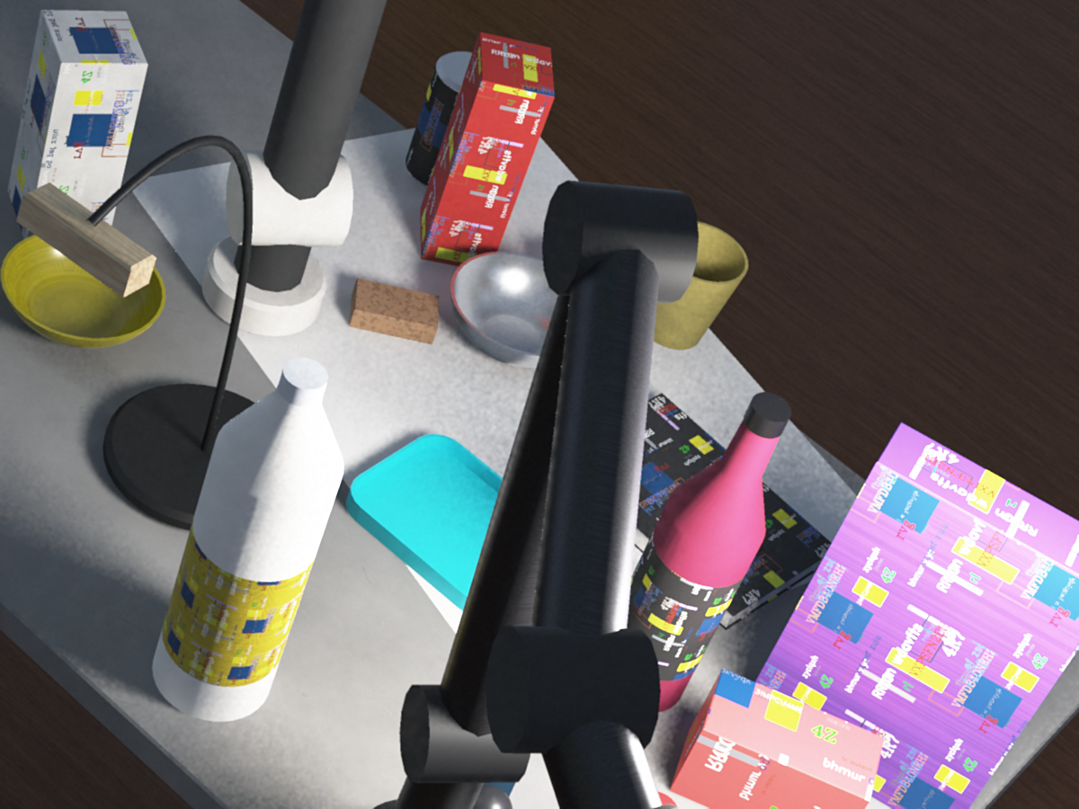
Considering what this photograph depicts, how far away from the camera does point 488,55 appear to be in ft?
6.745

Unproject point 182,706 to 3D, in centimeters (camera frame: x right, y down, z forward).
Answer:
(-25.7, 21.7, 170.8)

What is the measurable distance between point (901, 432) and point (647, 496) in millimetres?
337

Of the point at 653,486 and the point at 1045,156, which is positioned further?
the point at 1045,156

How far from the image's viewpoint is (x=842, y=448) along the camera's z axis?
11.183 feet

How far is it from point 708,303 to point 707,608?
438 millimetres

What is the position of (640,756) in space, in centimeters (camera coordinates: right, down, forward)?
(5.1, 17.6, 118.7)

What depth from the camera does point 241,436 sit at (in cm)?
156.5

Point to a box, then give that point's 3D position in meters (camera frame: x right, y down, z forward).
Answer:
(485, 149), at (-0.047, -0.223, 2.076)

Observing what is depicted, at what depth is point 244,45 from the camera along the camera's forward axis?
7.602 ft

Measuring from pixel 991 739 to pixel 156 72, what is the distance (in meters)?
1.019

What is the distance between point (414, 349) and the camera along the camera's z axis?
206.9 cm

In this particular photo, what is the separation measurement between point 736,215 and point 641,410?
2.493 m

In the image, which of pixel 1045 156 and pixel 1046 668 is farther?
pixel 1045 156

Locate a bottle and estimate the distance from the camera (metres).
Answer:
(250, 550), 1.593 metres

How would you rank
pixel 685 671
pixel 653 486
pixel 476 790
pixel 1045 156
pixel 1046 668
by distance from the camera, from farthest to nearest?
1. pixel 1045 156
2. pixel 653 486
3. pixel 685 671
4. pixel 1046 668
5. pixel 476 790

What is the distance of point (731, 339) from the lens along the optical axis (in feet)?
11.530

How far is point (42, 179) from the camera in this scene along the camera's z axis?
197.2 centimetres

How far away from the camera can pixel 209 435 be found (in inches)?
73.52
